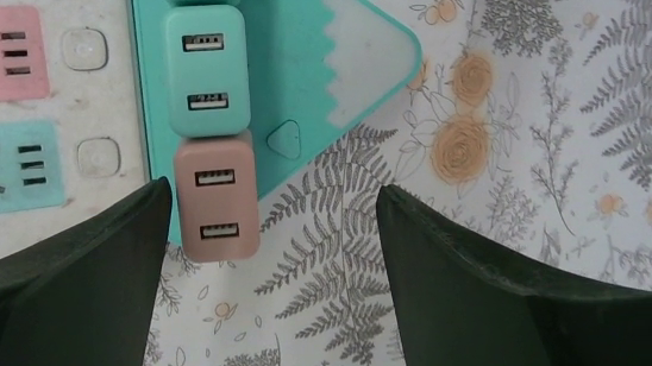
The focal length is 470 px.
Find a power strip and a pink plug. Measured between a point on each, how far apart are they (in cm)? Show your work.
Power strip: at (14, 29), depth ≈ 16.7 cm
Pink plug: at (213, 201), depth ≈ 14.8 cm
Offset across the image ≈ 9.5 cm
Depth offset = 16.7 − 14.8 = 1.9 cm
Straight-line distance = √(offset across the image² + depth offset²) = √(9.5² + 1.9²) = 9.7 cm
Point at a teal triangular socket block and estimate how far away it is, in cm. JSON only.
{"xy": [312, 52], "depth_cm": 19.4}
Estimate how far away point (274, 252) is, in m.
0.24
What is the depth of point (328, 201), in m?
0.25
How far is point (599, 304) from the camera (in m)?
0.05
